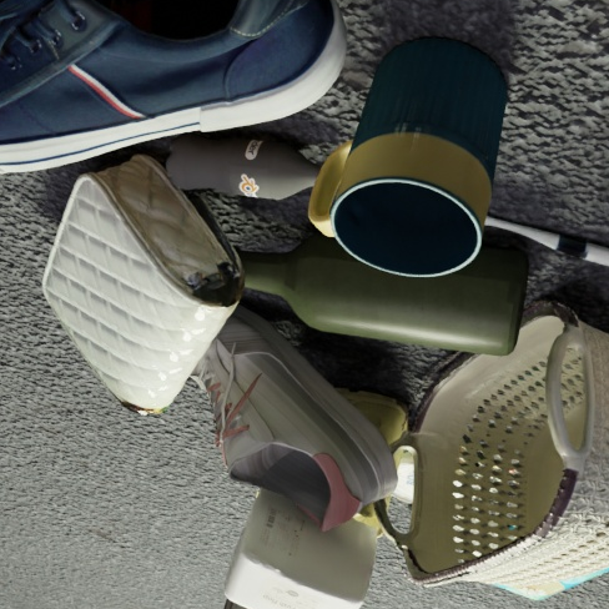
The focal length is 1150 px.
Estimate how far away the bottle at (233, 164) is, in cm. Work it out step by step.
Opposite edges: (166, 160), (318, 174)
Actual size ≈ 9.8 cm
Size in the image = √((318 − 166)² + (174 − 160)²) = 153 px
Depth = focal length × actual size / size in the image = 1150 × 9.8 / 153 = 73.7 cm
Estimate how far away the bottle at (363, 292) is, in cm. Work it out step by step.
Opposite edges: (244, 286), (523, 303)
Actual size ≈ 19.3 cm
Size in the image = √((523 − 244)² + (303 − 286)²) = 280 px
Depth = focal length × actual size / size in the image = 1150 × 19.3 / 280 = 79.3 cm
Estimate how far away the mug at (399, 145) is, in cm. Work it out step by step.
Opposite edges: (437, 37), (389, 274)
Actual size ≈ 13.7 cm
Size in the image = √((437 − 389)² + (274 − 37)²) = 242 px
Depth = focal length × actual size / size in the image = 1150 × 13.7 / 242 = 65.1 cm
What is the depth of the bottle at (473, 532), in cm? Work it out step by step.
Opposite edges: (406, 532), (528, 531)
Actual size ≈ 11.9 cm
Size in the image = √((528 − 406)² + (532 − 531)²) = 122 px
Depth = focal length × actual size / size in the image = 1150 × 11.9 / 122 = 112.2 cm
